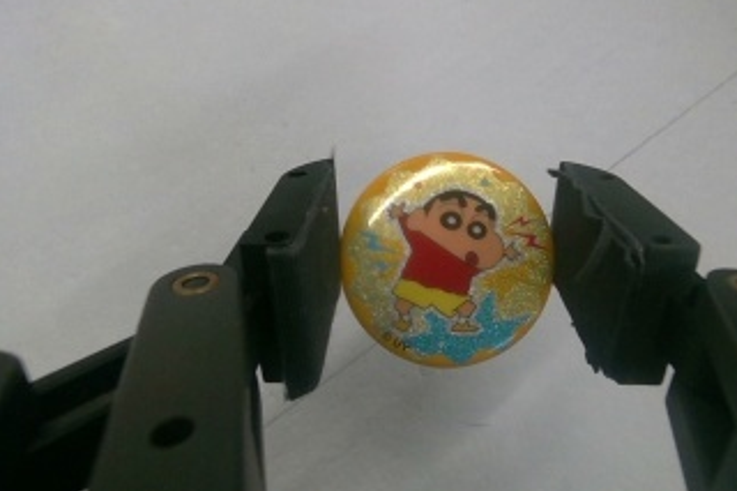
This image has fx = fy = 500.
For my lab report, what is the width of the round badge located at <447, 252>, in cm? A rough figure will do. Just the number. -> 4
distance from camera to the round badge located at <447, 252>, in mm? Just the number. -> 93
